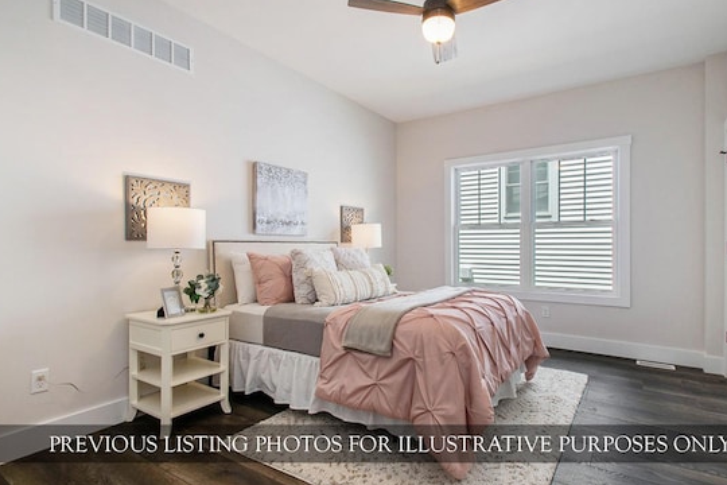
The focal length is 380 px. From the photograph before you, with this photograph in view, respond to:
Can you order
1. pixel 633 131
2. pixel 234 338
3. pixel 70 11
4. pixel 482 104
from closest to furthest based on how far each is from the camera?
pixel 70 11, pixel 234 338, pixel 633 131, pixel 482 104

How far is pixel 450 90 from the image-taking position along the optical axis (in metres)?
4.20

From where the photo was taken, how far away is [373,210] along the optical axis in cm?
501

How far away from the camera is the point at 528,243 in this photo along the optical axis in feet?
14.4

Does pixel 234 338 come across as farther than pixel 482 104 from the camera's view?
No

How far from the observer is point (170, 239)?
246 centimetres

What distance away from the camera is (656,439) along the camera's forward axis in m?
2.20

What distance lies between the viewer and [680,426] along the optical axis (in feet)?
7.72

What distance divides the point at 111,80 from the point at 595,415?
3.91 meters

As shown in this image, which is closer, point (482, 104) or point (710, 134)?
point (710, 134)

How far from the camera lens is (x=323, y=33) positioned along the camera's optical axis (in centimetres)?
312

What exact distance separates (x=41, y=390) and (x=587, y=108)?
5.09 metres

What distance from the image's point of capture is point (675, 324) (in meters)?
3.55

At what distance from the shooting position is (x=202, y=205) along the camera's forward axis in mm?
3126

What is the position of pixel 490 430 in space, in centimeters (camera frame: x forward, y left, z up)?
(239, -80, -117)

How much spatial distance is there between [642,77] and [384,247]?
3.47 m

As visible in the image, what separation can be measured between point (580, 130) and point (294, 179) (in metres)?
3.14

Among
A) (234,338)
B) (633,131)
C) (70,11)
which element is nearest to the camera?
(70,11)

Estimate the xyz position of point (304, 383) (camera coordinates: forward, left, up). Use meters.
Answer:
(2.63, 0.38, -0.94)

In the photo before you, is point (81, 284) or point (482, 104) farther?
point (482, 104)

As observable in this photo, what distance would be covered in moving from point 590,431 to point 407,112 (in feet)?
13.2

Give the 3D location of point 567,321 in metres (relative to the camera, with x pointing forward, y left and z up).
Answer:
(4.13, -2.27, -0.87)

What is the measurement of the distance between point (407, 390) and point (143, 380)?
168 cm
